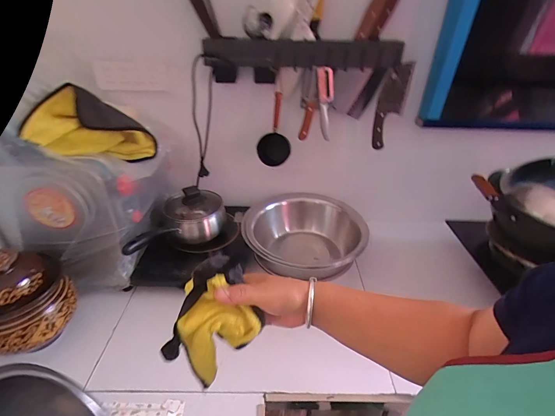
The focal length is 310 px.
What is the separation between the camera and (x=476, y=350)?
0.987 ft

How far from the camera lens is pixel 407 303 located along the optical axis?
36.7cm

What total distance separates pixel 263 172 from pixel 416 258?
1.985 ft

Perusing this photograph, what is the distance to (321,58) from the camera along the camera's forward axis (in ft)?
2.752

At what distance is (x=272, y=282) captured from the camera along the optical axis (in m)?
0.363

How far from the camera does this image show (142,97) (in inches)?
34.62

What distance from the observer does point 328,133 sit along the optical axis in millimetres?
891

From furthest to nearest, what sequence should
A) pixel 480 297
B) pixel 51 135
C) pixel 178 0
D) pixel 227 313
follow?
pixel 480 297
pixel 178 0
pixel 51 135
pixel 227 313

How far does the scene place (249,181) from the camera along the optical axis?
1.077 meters

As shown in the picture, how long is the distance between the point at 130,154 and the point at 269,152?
0.366 metres

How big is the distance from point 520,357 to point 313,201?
0.831 m

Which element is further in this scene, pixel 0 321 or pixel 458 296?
pixel 458 296

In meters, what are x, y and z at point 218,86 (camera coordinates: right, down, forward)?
(-0.157, -0.326, 0.834)

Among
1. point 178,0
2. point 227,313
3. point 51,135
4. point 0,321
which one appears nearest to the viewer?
point 227,313

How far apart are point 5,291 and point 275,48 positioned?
0.762 meters

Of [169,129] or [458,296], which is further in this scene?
[458,296]

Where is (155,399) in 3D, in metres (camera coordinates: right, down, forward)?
(-0.232, 0.364, 0.591)

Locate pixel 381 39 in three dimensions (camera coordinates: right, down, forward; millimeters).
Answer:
(263, -428, 788)

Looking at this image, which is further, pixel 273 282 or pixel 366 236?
pixel 366 236

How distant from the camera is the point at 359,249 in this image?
0.820m

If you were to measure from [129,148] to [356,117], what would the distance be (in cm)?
61.6

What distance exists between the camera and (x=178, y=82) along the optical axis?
0.852 metres

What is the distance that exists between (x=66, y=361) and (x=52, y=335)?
14.4 centimetres
